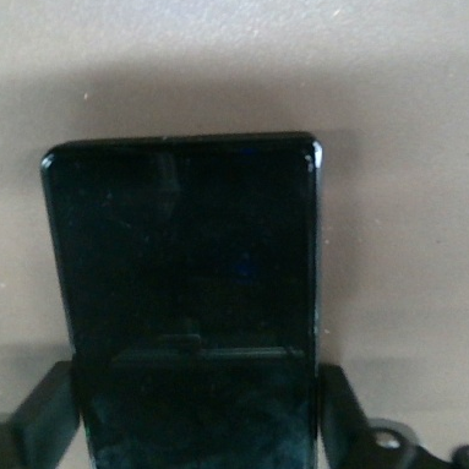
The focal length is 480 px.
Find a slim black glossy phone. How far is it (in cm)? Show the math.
Location: (184, 236)
Opposite edges: (68, 321), (317, 315)
Apparent span = sqrt((317 - 68)^2 + (321 - 315)^2) = 249 px
Real span ≈ 6.6 cm
Depth = focal length * real span / apparent span = 480 * 6.6 / 249 = 12.7 cm
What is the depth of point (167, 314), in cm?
12.4
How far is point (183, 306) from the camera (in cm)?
12.4
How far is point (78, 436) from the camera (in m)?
0.157
